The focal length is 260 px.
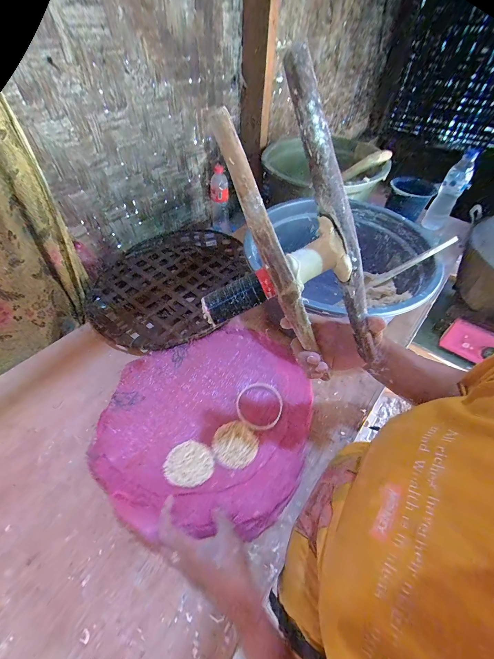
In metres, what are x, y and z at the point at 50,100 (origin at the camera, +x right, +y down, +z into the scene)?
(-0.417, -0.486, 0.554)

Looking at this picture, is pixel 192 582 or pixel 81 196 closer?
pixel 192 582

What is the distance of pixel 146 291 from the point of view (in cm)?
72.4

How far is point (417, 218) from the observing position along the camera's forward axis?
0.927 meters

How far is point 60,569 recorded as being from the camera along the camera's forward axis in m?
0.373

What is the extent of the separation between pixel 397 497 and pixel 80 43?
943 mm

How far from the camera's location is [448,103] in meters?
1.600

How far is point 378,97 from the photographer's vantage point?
5.161ft

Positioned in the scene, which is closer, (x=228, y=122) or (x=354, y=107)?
(x=228, y=122)

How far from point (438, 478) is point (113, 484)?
1.403 feet

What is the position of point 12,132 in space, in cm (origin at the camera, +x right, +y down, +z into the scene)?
(-44.0, -36.9, 49.0)

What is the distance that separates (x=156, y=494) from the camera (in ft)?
1.298

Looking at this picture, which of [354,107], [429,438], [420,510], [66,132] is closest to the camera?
[420,510]

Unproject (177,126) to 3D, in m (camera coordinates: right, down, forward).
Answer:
(-0.213, -0.624, 0.802)

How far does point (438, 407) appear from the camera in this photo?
285 mm

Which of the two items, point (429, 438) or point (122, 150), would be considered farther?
point (122, 150)

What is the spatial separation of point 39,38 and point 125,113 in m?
0.191

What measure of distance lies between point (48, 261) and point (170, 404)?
0.469 m

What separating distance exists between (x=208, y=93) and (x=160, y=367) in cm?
85.9

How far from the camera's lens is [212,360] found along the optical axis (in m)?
0.582

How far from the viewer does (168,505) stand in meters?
0.363

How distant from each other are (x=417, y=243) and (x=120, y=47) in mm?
820

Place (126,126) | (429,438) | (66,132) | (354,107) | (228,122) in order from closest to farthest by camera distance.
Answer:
(228,122) → (429,438) → (66,132) → (126,126) → (354,107)
